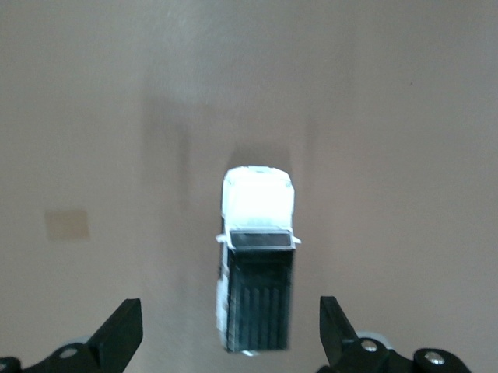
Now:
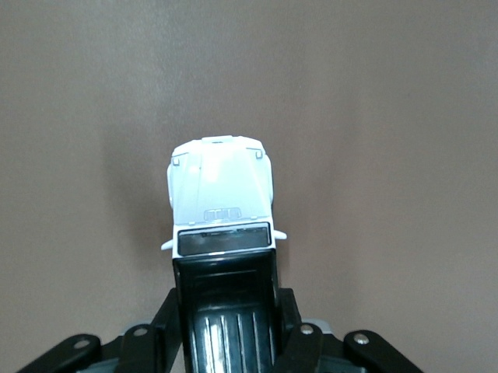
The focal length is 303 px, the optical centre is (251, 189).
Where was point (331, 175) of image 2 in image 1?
[376, 243]
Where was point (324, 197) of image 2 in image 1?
[370, 258]
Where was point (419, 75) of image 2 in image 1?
[446, 175]
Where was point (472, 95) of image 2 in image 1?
[483, 191]
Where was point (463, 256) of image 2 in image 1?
[465, 305]
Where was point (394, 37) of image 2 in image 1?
[431, 148]
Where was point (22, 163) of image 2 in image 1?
[172, 225]
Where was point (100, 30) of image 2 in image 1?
[231, 138]
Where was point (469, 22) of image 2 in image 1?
[486, 139]
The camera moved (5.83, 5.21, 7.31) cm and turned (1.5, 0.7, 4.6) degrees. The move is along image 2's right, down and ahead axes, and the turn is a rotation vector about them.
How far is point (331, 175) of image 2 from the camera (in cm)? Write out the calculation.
Same point in image 1: (376, 243)
Lens distortion: small
With the camera's turn undone = (376, 243) rotated by (-1.5, -0.7, -4.6) degrees = (376, 241)
Shift in y = 241 − 175 = 66 px
Pixels from centre = 241 − 189 = 52 px
Depth = (focal length × move down − pixels from centre × move ahead) / shift = (303 × 5.21 − 52 × 7.31) / 66 = (1578.63 − 380.12) / 66 = 1198.51 / 66 = 18.2 cm
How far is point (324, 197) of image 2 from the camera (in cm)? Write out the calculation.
Same point in image 1: (370, 258)
Lens distortion: small
With the camera's turn undone = (370, 258) rotated by (-1.5, -0.7, -4.6) degrees = (372, 256)
Shift in y = 256 − 197 = 59 px
Pixels from centre = 256 − 189 = 67 px
Depth = (focal length × move down − pixels from centre × move ahead) / shift = (303 × 5.21 − 67 × 7.31) / 59 = (1578.63 − 489.77) / 59 = 1088.86 / 59 = 18.5 cm
